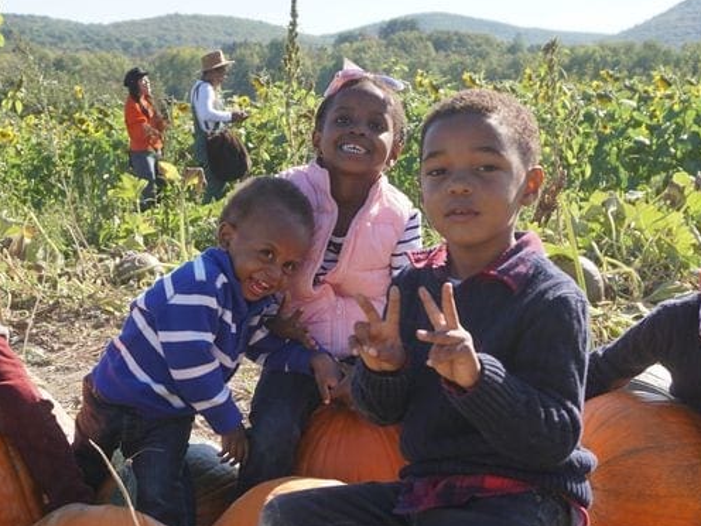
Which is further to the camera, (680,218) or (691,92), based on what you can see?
(691,92)

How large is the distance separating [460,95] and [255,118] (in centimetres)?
1073

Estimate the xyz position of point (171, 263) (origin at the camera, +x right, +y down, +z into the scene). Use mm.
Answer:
(-1156, 4, 7116)

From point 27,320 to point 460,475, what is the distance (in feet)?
14.5

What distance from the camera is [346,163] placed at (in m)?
3.72

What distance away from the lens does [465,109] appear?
2.57 metres

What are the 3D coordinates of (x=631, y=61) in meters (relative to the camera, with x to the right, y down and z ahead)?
(14.53, -10.52, 60.25)

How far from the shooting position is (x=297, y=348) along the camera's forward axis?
3733 millimetres

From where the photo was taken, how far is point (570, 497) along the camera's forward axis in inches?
98.1

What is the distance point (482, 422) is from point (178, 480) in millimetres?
1476

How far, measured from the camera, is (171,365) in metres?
3.37

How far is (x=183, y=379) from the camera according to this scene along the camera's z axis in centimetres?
337

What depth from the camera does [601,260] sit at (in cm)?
663

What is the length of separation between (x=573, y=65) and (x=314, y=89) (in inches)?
1583

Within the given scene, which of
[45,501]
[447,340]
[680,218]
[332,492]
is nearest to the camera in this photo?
[447,340]

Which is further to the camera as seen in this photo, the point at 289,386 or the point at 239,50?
the point at 239,50

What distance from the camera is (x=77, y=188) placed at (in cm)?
1248

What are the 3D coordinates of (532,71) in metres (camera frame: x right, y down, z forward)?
(1.79, -1.90, 11.35)

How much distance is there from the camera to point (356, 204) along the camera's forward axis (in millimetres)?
3873

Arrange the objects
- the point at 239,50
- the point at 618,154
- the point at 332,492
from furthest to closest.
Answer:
the point at 239,50
the point at 618,154
the point at 332,492

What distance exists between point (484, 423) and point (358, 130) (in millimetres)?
1623

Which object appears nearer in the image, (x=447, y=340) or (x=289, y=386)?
(x=447, y=340)

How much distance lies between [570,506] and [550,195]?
152 inches
